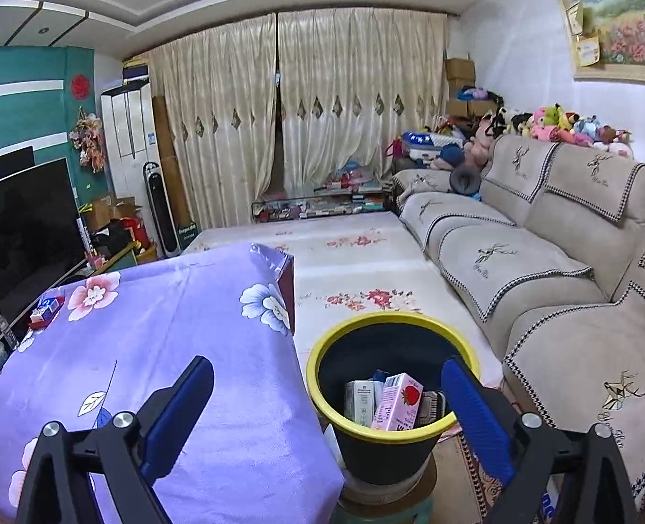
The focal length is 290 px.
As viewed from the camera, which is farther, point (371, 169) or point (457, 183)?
point (371, 169)

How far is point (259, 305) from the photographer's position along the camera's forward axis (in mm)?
433

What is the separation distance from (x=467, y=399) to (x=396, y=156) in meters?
2.722

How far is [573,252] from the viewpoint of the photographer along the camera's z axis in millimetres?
962

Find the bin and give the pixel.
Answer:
[353, 436]

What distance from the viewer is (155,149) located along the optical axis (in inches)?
92.04

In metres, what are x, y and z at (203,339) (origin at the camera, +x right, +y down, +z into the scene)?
(-0.168, 0.106, 0.373)

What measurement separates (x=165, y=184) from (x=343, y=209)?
1761mm

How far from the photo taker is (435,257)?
148.7 cm

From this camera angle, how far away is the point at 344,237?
2092 millimetres

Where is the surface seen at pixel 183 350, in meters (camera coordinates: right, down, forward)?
(-0.190, 0.119, 0.352)

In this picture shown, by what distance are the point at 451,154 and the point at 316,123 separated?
1.353 meters

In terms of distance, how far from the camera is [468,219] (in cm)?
142.8

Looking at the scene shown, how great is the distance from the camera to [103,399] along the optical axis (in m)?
0.265

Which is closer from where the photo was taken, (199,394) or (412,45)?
(199,394)

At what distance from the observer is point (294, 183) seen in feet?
9.700

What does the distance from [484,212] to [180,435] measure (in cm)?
184.8
